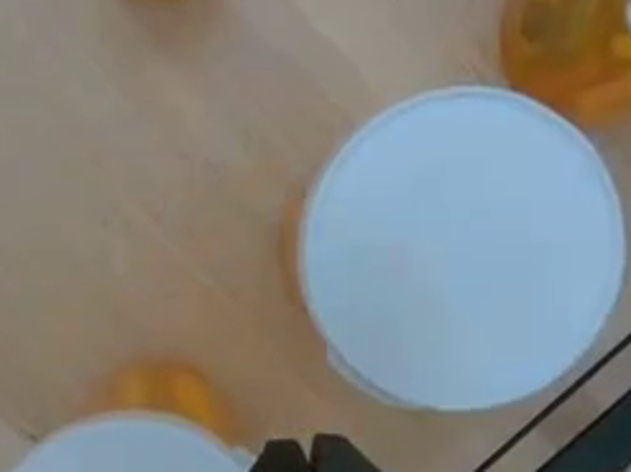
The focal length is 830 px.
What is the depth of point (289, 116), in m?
0.17
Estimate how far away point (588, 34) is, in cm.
14.3
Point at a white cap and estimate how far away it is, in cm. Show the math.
Location: (463, 225)
Opposite edges: (300, 248), (624, 248)
Span in pixels = 624 − 300 = 324 px
Real span ≈ 4.4 cm
Distance = focal length × real span ÷ span in pixels = 830 × 4.4 ÷ 324 = 11.3 cm
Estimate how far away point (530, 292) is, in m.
0.11
